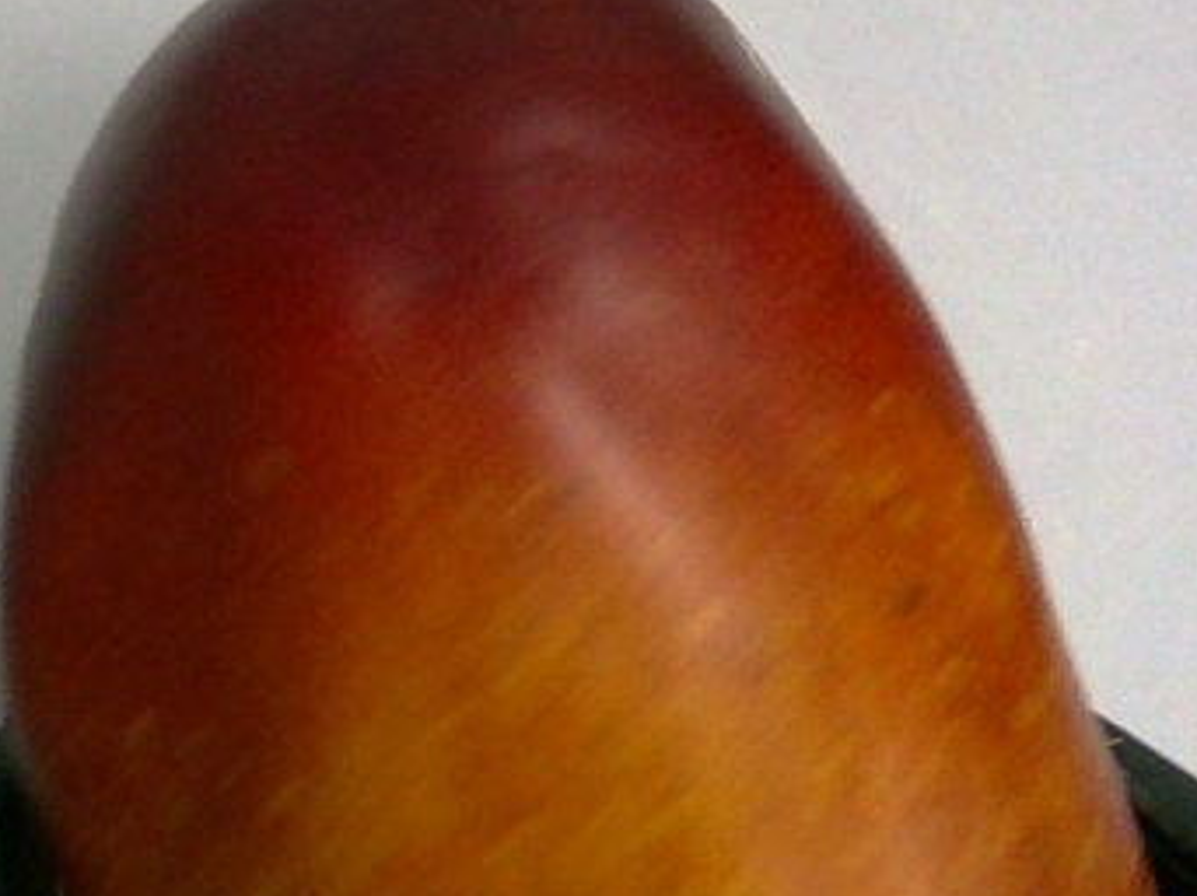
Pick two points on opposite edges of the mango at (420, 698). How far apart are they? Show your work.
Real size ≈ 5.4 cm
Endpoints: (47, 828), (1009, 494)
Apparent size = √((1009 - 47)² + (828 - 494)²) = 1018 px
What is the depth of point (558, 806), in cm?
6.2
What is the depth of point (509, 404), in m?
0.066
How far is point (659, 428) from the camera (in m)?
0.066
